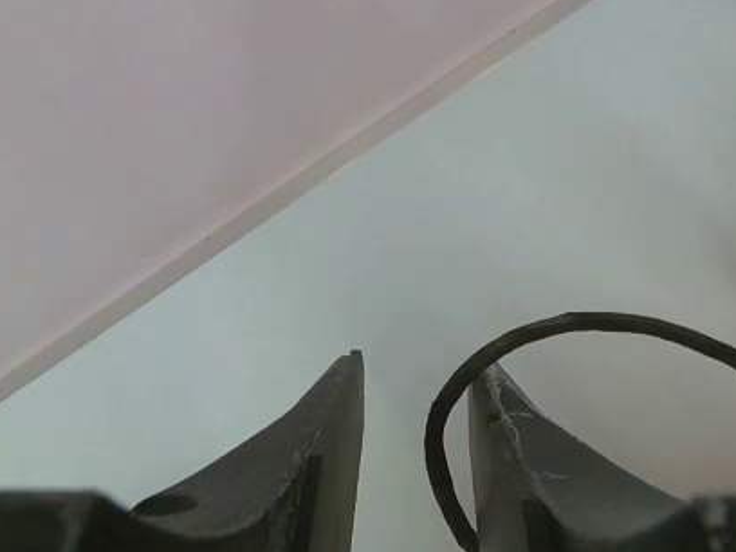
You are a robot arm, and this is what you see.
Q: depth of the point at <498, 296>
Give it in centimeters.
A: 49.0 cm
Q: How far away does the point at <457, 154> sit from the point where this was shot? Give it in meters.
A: 0.552 m
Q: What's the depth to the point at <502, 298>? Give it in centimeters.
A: 48.9 cm
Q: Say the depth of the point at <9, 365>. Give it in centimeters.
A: 61.8 cm
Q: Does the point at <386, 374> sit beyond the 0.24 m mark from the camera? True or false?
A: True
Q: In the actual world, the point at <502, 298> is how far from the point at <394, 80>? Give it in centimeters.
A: 21.1 cm
